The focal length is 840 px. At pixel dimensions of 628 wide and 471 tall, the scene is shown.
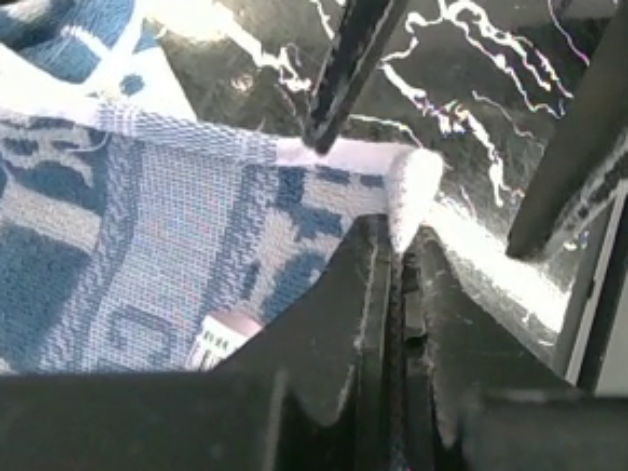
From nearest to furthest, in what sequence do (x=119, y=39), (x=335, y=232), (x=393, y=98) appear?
(x=335, y=232), (x=119, y=39), (x=393, y=98)

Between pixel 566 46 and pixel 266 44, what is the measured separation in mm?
196

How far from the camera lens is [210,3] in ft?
1.01

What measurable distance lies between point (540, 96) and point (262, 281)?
293mm

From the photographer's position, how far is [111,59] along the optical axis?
10.26 inches

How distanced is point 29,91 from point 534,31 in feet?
0.97

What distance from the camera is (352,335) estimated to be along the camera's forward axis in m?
0.09

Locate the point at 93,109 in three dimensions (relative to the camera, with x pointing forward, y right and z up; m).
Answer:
(0.191, -0.049, 0.028)

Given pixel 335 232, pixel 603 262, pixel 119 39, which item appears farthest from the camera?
pixel 603 262

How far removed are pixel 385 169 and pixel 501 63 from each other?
27.5 centimetres

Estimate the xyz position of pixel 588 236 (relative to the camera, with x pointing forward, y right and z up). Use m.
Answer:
(0.448, 0.149, -0.001)

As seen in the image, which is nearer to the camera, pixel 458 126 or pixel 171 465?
pixel 171 465

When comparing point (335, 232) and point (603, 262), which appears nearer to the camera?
point (335, 232)

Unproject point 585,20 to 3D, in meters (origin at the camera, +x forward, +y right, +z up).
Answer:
(0.450, 0.152, 0.120)

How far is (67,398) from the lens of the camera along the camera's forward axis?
37 mm

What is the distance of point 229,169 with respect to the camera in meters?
0.17

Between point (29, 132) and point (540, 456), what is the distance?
0.18 m

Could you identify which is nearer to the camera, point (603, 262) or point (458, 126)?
point (458, 126)

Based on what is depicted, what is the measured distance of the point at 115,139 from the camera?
19.0 centimetres

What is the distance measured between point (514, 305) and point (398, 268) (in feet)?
0.97

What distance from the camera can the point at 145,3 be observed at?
0.29 meters

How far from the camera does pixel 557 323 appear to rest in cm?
42.8

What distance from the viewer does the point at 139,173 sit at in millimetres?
188
